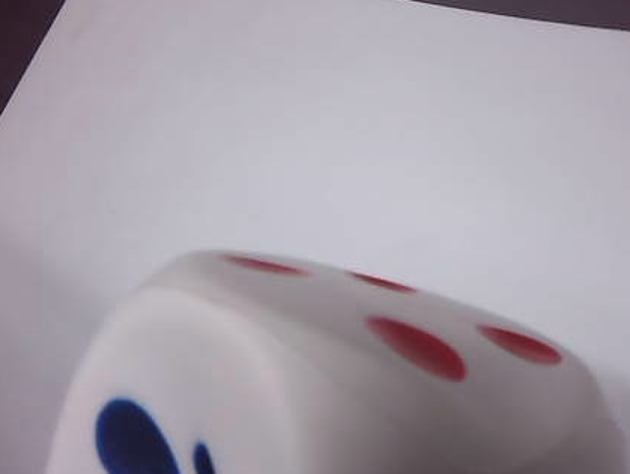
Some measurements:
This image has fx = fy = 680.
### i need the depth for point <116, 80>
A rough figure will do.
Around 46 centimetres.

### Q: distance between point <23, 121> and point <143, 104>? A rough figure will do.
Around 12 centimetres.

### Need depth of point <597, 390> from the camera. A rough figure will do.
Around 22 centimetres.

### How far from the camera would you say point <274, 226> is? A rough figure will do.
Around 34 centimetres.

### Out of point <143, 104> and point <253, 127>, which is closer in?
Point <253, 127>.

